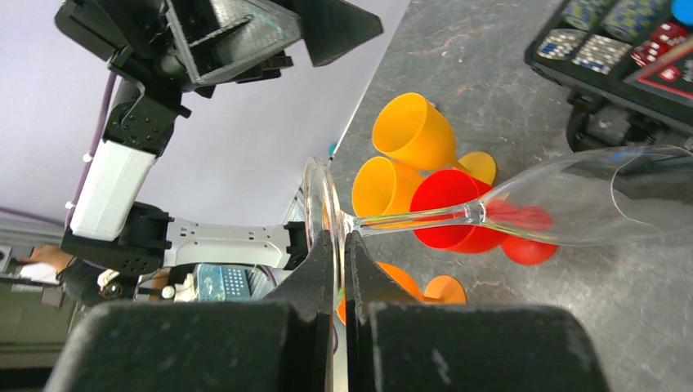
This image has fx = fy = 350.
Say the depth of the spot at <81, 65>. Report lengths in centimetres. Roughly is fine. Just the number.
63
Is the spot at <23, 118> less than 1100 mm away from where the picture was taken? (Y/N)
Y
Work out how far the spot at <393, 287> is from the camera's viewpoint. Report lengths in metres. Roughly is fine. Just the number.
0.09
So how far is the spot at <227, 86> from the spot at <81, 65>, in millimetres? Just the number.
256
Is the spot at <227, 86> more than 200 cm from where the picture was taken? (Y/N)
N
